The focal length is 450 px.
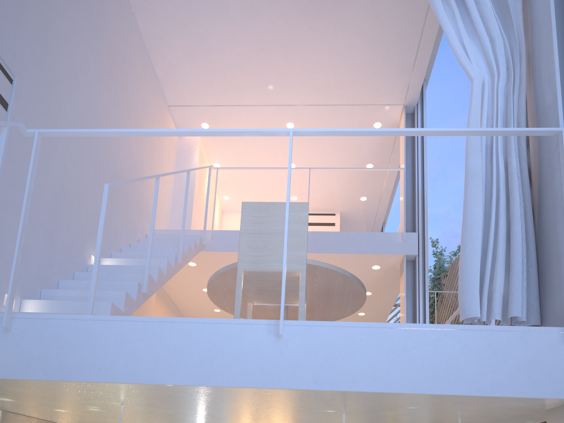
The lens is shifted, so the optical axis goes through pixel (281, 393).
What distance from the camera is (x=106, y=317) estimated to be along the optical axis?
109 cm

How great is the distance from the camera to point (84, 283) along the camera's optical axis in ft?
6.63

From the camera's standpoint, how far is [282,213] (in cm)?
128

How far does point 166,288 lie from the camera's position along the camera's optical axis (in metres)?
3.81

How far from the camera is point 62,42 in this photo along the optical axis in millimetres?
1994

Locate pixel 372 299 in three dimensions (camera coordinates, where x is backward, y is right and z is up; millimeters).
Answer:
(-3827, 765, 792)

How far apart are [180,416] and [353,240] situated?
205cm

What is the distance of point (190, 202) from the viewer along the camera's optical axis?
354 centimetres

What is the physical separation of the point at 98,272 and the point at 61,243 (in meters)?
0.19

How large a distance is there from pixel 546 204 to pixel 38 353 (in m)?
1.33

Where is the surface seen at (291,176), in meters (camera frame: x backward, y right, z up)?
(-4.11, 0.09, 1.97)

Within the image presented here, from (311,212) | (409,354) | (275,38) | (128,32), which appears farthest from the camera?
(311,212)

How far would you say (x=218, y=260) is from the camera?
3271mm

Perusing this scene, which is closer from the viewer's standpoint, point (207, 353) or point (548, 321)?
point (207, 353)

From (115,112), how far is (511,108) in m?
2.17

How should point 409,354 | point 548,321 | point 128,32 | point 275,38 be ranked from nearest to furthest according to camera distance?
point 409,354 → point 548,321 → point 128,32 → point 275,38

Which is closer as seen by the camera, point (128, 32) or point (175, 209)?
point (128, 32)

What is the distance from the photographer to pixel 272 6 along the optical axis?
2644mm

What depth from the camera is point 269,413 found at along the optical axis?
4.68 ft

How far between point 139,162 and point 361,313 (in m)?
2.18

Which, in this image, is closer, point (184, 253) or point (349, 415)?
point (349, 415)

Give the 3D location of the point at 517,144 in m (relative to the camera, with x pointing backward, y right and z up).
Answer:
(-1.24, 0.65, 0.69)

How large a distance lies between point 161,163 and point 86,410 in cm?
244
